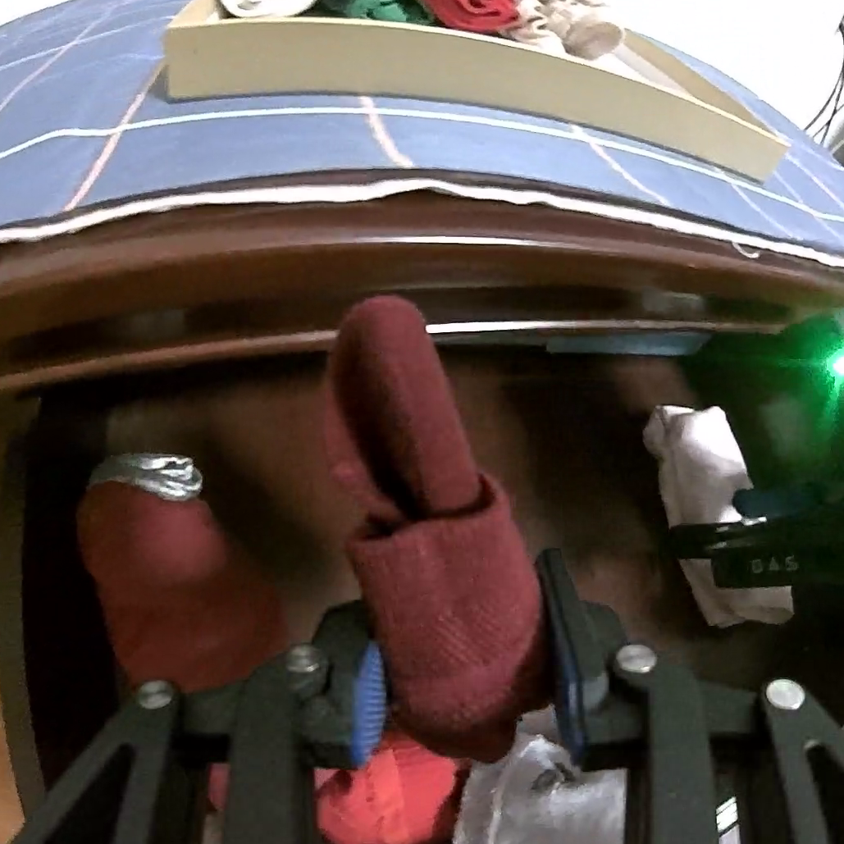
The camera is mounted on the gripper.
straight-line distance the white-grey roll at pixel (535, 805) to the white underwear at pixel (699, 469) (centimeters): 19.0
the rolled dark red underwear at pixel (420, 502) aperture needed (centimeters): 2.9
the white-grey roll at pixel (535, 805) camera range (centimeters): 11.2
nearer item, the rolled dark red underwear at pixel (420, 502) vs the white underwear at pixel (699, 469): rolled dark red underwear
